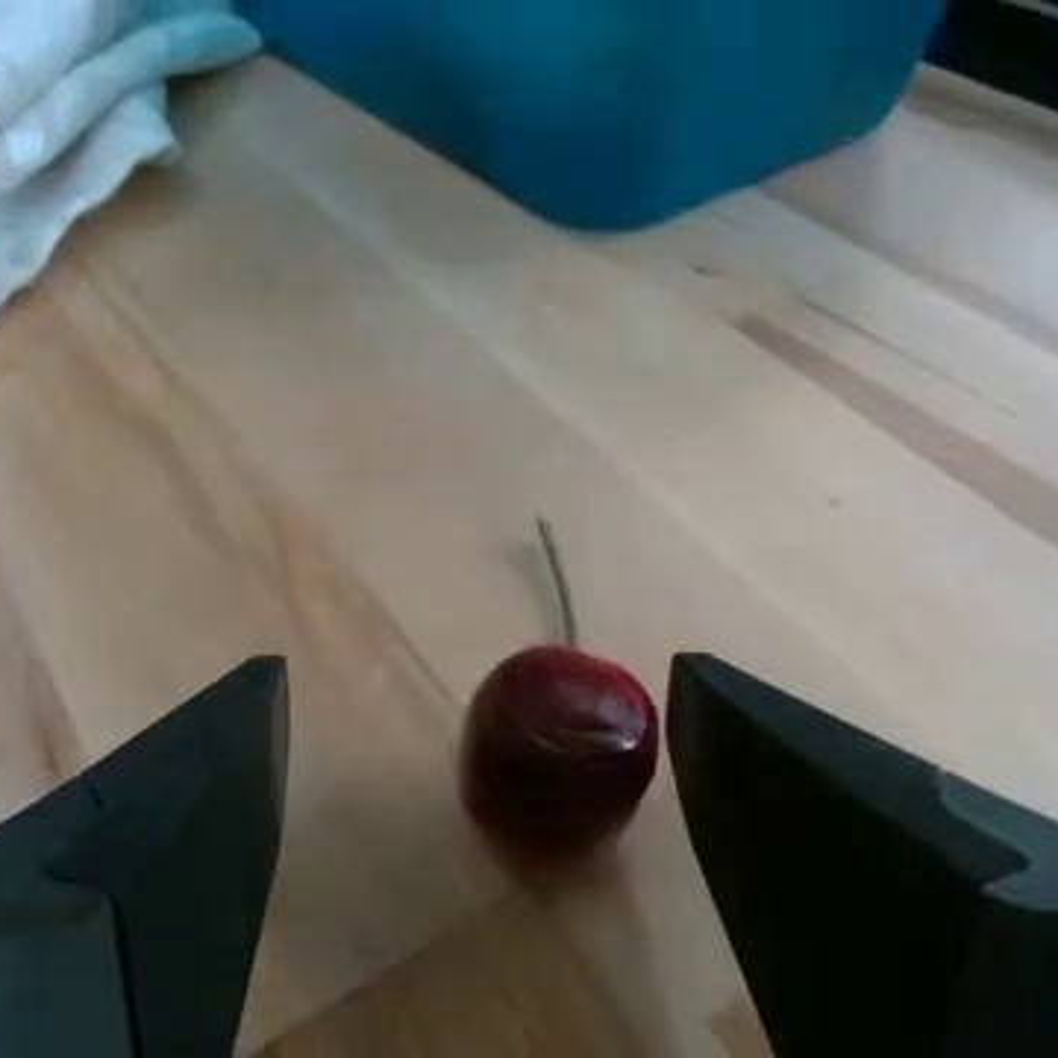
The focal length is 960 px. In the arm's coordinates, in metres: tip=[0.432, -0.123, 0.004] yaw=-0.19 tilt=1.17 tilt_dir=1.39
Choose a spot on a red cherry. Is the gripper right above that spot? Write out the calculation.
Red cherry: at (562, 745)
Where the gripper would land: (492, 690)
Offset right in the picture ≈ 0.006 m
Offset up in the picture ≈ -0.010 m
Picture right, in the arm's axes = (cos(yaw), sin(yaw)) = (cos(-0.19), sin(-0.19)) = (0.982, -0.189)
Picture up, in the arm's axes = (-sin(yaw), cos(yaw)) = (0.189, 0.982)
Move = offset right * picture right + offset up * picture up = 0.006 * (0.982, -0.189) + (-0.010) * (0.189, 0.982) = (0.004, -0.011) m
New position = tip + move = (0.432, -0.123) + (0.004, -0.011) = (0.436, -0.134) m
Distance to move = sqrt(0.004^2 + (-0.011)^2) = 0.012 m
Lined up (within 0.02 m)? 0.012 < 0.02, so yes
